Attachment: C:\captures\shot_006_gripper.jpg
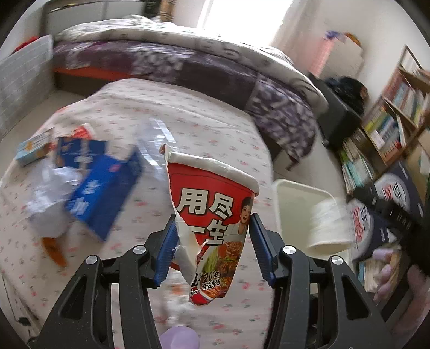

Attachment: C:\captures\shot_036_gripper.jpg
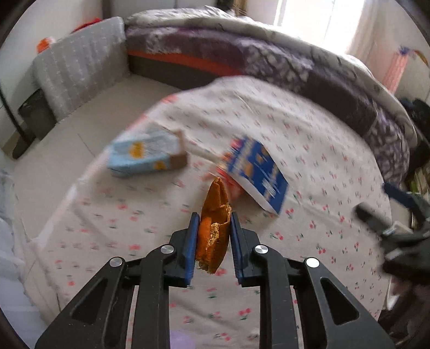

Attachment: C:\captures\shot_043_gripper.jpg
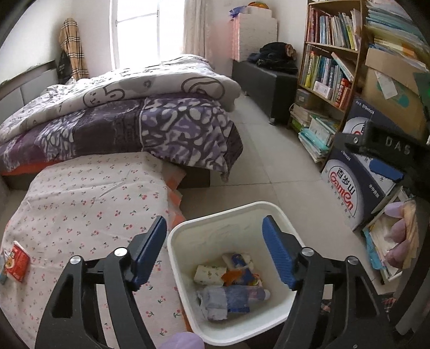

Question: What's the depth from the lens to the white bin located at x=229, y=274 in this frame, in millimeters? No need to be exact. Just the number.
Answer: 382

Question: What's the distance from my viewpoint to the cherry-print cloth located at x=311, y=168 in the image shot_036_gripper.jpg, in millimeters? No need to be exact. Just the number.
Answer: 271

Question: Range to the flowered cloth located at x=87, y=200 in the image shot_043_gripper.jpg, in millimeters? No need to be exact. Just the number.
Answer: 295

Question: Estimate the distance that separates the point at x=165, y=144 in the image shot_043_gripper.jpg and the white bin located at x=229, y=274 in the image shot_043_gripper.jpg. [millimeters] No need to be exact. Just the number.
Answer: 401

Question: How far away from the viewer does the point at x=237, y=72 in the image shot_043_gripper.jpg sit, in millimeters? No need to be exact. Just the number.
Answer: 1795

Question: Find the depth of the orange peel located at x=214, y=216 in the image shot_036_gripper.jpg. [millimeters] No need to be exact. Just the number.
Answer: 115

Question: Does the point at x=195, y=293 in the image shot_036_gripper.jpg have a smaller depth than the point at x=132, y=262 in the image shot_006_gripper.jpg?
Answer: No

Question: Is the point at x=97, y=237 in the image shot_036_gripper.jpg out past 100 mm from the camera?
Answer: Yes

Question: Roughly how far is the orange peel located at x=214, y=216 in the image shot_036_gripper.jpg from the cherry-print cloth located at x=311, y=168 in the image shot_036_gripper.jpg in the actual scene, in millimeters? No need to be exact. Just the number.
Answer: 239

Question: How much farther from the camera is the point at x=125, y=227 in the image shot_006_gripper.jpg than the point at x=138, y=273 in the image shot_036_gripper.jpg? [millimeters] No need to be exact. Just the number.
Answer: 143

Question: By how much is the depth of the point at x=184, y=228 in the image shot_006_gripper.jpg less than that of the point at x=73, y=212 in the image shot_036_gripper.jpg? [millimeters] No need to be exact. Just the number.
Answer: 97

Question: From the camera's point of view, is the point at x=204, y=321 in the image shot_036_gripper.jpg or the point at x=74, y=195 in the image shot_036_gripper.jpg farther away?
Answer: point at x=74, y=195 in the image shot_036_gripper.jpg

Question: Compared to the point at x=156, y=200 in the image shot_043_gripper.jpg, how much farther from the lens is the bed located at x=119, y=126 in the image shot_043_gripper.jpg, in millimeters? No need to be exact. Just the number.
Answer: 107

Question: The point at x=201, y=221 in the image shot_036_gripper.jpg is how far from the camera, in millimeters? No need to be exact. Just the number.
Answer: 112

